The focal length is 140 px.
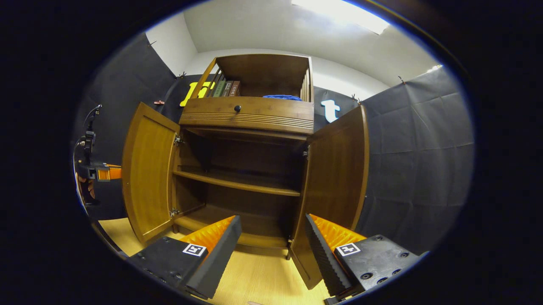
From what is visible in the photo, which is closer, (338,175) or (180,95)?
(338,175)

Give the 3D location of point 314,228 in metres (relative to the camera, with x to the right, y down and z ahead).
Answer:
(0.042, 0.080, 0.111)

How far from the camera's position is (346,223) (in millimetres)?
190

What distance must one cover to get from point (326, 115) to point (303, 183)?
958mm

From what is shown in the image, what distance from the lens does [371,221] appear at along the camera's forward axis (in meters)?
0.737

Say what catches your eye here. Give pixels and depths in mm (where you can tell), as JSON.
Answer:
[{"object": "small dark knob", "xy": [238, 109], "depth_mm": 483}, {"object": "light wood floor", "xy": [254, 279]}, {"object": "blue cloth", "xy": [283, 97]}]

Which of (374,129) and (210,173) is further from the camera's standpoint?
(374,129)

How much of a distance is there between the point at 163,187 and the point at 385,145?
1.428 m

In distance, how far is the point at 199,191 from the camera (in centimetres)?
74.6

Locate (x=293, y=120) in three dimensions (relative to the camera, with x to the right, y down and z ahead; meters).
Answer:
(0.078, -0.149, 0.483)

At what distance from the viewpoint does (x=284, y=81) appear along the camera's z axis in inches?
34.85

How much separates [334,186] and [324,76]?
1843 millimetres

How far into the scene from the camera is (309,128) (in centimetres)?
47.4

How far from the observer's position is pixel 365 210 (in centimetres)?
84.9

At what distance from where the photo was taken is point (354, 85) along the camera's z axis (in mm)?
1467

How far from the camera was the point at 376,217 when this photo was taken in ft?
2.323

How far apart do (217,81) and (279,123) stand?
27.87 inches

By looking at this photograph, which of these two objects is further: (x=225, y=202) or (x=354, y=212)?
(x=225, y=202)
